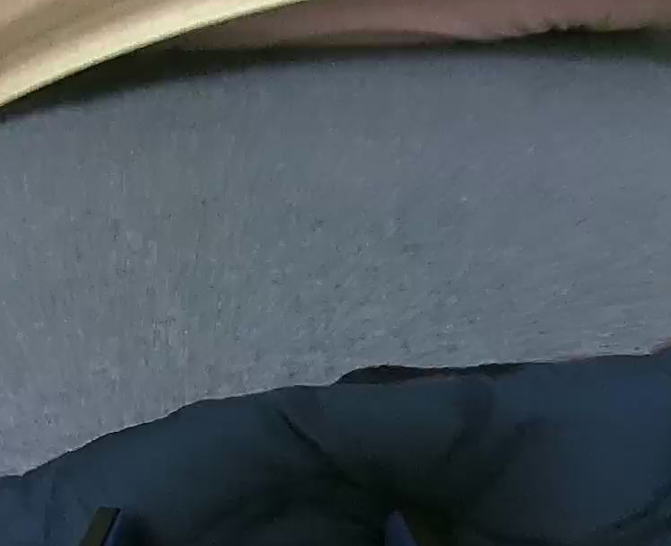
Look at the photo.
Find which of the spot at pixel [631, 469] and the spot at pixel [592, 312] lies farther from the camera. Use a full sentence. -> Of the spot at pixel [631, 469] and the spot at pixel [592, 312], the one with the larger depth is the spot at pixel [592, 312].
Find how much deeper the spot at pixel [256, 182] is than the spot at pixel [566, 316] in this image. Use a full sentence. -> Subtracting the depth of the spot at pixel [566, 316] from that of the spot at pixel [256, 182] gives 7.3cm.
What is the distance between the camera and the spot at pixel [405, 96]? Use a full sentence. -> The estimated depth of the spot at pixel [405, 96] from the camera is 35.4cm.
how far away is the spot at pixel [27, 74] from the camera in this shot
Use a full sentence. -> The z-distance from the camera to the spot at pixel [27, 74] is 35.1cm.
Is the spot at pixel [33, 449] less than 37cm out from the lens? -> Yes.
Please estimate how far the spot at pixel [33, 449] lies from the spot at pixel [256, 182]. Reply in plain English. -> Straight-line distance, the spot at pixel [33, 449] to the spot at pixel [256, 182]: 17.2cm.
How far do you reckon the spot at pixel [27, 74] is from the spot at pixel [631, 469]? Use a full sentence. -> Measured point to point, the spot at pixel [27, 74] and the spot at pixel [631, 469] are 43.1cm apart.
